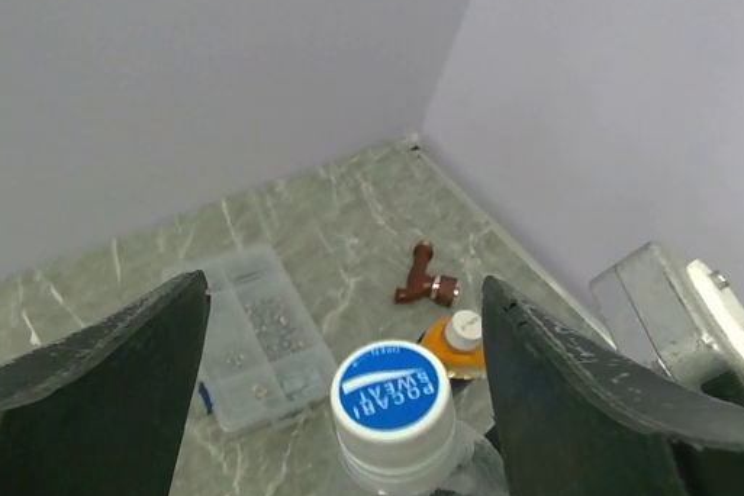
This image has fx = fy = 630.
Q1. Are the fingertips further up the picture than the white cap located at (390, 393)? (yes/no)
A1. Yes.

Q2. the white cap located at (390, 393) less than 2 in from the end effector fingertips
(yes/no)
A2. Yes.

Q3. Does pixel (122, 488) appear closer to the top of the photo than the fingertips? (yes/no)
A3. No.

